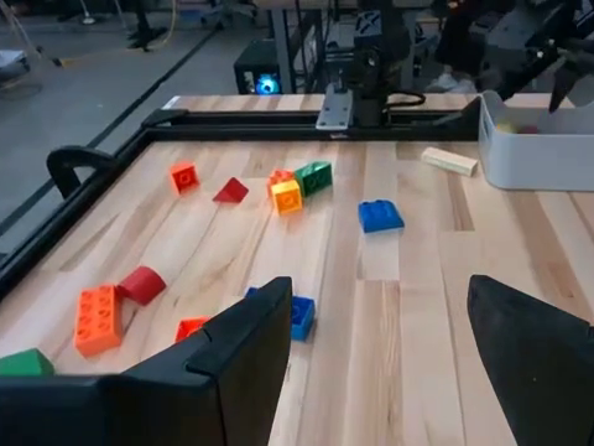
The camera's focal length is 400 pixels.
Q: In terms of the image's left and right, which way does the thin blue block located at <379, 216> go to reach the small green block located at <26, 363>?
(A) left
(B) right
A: (A)
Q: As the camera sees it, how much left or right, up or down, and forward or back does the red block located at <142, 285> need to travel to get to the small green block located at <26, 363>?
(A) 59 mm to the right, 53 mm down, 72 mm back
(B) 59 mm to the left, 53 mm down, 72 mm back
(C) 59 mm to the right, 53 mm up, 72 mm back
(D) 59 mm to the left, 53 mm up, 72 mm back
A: (B)
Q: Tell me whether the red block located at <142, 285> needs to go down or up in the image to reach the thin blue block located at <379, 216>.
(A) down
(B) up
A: (B)
